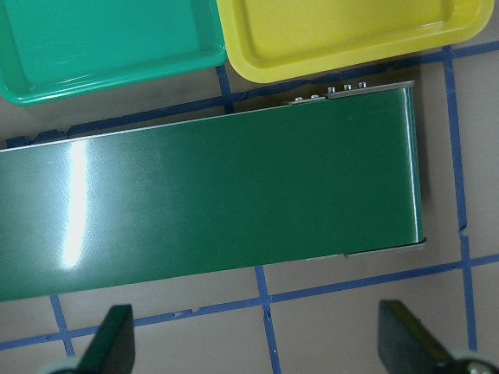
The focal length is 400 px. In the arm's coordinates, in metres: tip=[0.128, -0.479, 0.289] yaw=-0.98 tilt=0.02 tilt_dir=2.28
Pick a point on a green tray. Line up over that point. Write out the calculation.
Green tray: at (70, 27)
Going straight down, the gripper lands at: (240, 200)
Error right in the picture: about -0.174 m
Error up in the picture: about 0.177 m
Picture right, in the arm's axes = (cos(yaw), sin(yaw)) = (cos(-0.98), sin(-0.98)) = (0.557, -0.830)
Picture up, in the arm's axes = (-sin(yaw), cos(yaw)) = (0.830, 0.557)
Move = error right * picture right + error up * picture up = -0.174 * (0.557, -0.830) + 0.177 * (0.830, 0.557) = (0.050, 0.243) m
Target = tip + move = (0.128, -0.479) + (0.050, 0.243) = (0.178, -0.236) m
Distance to move = sqrt(0.050^2 + 0.243^2) = 0.248 m
Lined up before the move (within 0.02 m)? 0.248 >= 0.02, so no
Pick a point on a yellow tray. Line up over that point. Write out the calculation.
Yellow tray: at (300, 16)
Going straight down, the gripper lands at: (240, 200)
Error right in the picture: about 0.067 m
Error up in the picture: about 0.182 m
Picture right, in the arm's axes = (cos(yaw), sin(yaw)) = (cos(-0.98), sin(-0.98)) = (0.557, -0.830)
Picture up, in the arm's axes = (-sin(yaw), cos(yaw)) = (0.830, 0.557)
Move = error right * picture right + error up * picture up = 0.067 * (0.557, -0.830) + 0.182 * (0.830, 0.557) = (0.188, 0.046) m
Target = tip + move = (0.128, -0.479) + (0.188, 0.046) = (0.316, -0.433) m
Distance to move = sqrt(0.188^2 + 0.046^2) = 0.194 m
Lined up before the move (within 0.02 m)? 0.194 >= 0.02, so no
